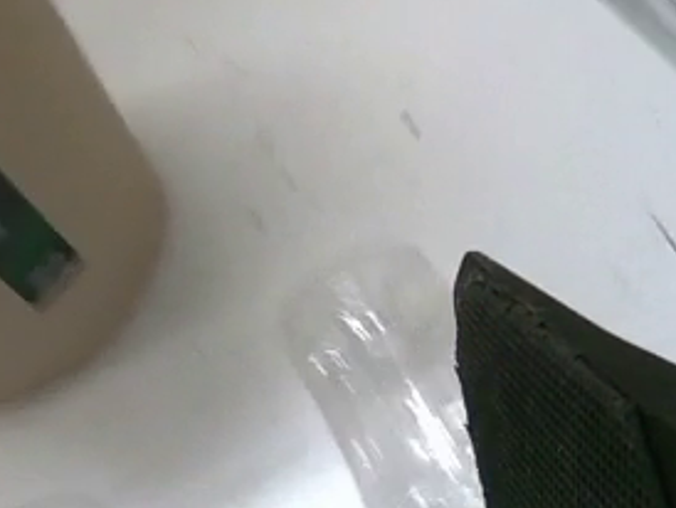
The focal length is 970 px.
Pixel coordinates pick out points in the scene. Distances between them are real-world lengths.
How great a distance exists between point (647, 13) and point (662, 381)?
388 mm

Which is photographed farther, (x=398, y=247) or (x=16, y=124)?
(x=398, y=247)

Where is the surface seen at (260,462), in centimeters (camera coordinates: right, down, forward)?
(-3.1, 8.0, 38.1)

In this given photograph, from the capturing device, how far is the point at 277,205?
0.43 metres

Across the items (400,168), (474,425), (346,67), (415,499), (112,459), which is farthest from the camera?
(346,67)

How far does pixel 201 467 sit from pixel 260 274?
0.09 m

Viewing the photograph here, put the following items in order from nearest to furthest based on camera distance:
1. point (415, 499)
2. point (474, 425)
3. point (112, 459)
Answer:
point (474, 425), point (415, 499), point (112, 459)

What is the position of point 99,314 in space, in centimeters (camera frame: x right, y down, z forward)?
(-10.0, 2.5, 40.1)

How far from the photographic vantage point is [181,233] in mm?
441

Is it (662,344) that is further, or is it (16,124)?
(662,344)

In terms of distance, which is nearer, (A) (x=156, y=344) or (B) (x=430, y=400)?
(B) (x=430, y=400)

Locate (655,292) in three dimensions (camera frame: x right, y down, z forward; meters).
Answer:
(0.117, 0.013, 0.377)

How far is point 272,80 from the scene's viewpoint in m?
0.47

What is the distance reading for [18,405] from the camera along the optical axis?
41.7 cm

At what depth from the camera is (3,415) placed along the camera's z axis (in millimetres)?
416

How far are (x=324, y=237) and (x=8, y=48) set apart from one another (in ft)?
0.55

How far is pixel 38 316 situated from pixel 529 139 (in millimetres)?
217

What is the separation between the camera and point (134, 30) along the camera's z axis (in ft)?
1.67

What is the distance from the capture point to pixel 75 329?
1.284 feet

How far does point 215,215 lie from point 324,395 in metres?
0.10

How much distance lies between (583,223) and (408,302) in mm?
76

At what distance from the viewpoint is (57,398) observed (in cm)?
41.5

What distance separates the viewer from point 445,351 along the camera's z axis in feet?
1.26
